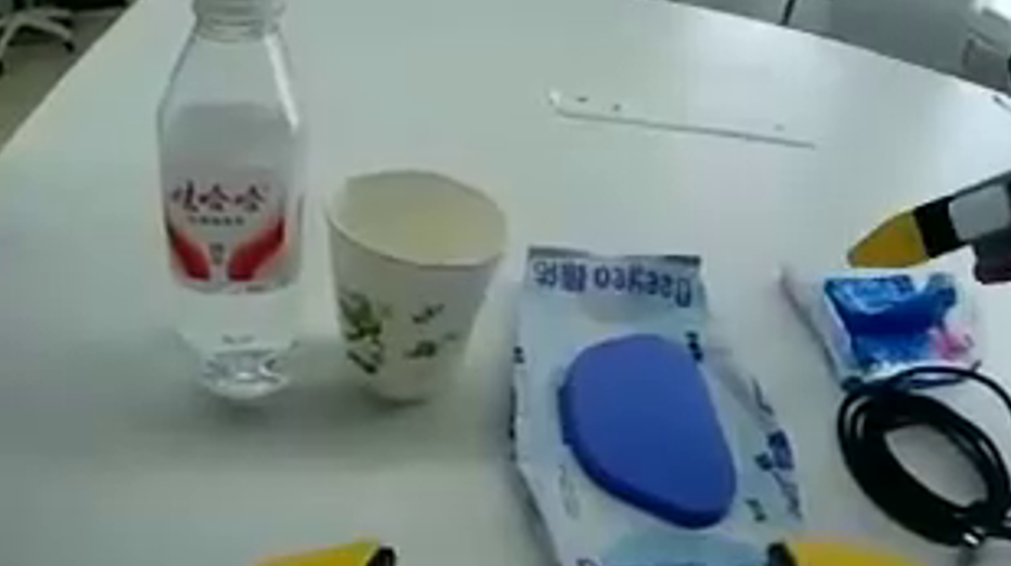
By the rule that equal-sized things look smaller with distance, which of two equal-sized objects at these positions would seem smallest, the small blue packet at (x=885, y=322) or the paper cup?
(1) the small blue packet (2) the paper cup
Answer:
(1)
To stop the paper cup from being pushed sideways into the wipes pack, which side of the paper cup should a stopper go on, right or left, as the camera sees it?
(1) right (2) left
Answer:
(1)
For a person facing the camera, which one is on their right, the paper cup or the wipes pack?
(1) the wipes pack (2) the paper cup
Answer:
(2)
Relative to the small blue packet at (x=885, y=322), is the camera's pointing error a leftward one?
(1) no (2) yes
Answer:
(2)
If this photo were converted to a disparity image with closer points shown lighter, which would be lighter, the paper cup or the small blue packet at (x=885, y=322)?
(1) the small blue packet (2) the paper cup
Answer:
(2)
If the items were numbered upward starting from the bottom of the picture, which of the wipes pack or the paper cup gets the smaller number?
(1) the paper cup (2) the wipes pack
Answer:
(2)
